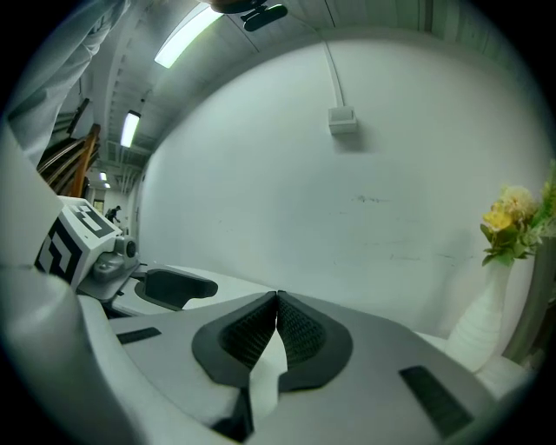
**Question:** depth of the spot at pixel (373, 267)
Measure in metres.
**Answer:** 0.305 metres

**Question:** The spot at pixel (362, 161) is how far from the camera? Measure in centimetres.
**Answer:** 33.5 centimetres

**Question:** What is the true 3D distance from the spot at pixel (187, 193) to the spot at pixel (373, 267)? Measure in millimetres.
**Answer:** 1043 millimetres

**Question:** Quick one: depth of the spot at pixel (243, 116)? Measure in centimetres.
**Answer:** 58.7 centimetres

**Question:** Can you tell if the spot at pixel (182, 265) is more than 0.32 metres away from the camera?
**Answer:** yes

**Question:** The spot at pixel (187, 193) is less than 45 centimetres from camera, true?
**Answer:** no

